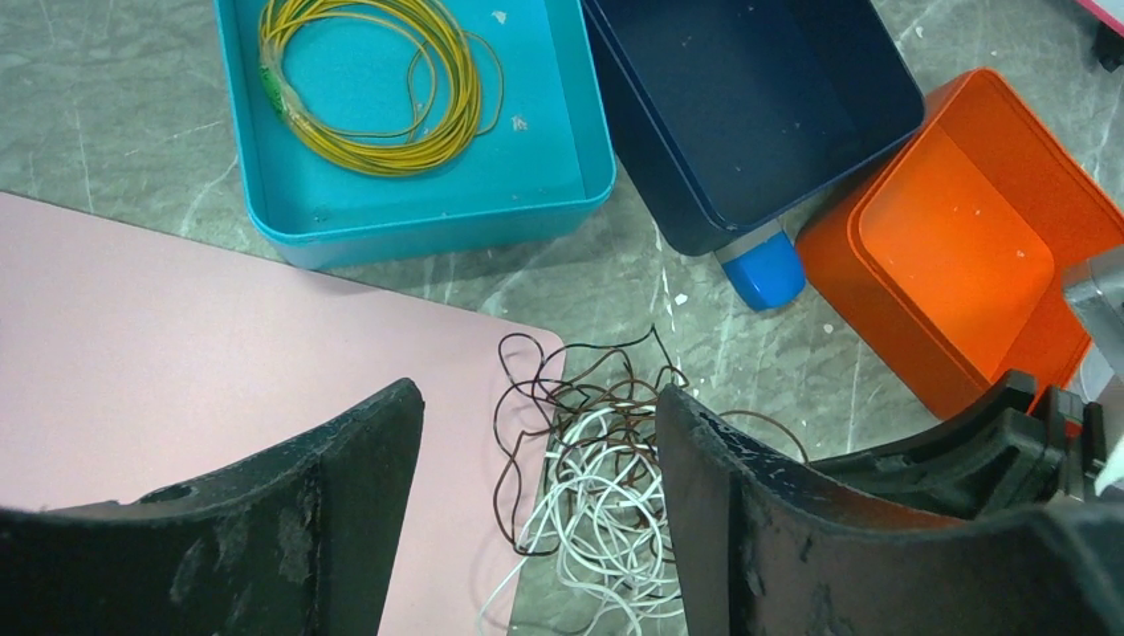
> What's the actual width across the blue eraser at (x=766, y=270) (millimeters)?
around 44 mm
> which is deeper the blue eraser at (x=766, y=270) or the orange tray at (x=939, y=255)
the orange tray
